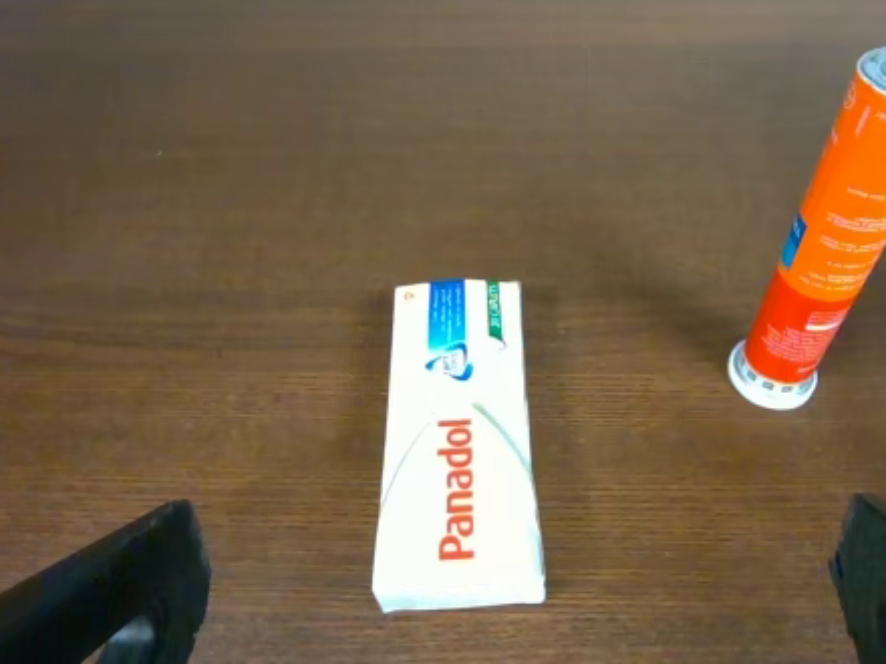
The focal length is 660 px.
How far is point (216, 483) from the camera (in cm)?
24.1
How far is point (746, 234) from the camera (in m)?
0.33
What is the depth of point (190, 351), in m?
0.28
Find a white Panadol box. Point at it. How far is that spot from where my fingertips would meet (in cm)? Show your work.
Where the fingertips would meet: at (521, 534), depth ≈ 9.5 cm
White Panadol box: at (460, 540), depth ≈ 19.9 cm
Forward = object depth - fingertip depth = 19.9 - 9.5 = 10.4 cm
Right of the fingertips ≈ -2.0 cm
Down from the fingertips ≈ 3.8 cm
Straight-line distance = √(forward² + right² + down²) = √(10.4² + (-2.0)² + 3.8²) = 11.3 cm
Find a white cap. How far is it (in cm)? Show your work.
Location: (778, 395)
Opposite edges: (729, 363), (806, 397)
Size in the image = √((806 - 729)² + (397 - 363)²) = 84 px
True size ≈ 3.2 cm
Depth = focal length × true size / size in the image = 660 × 3.2 / 84 = 25.1 cm
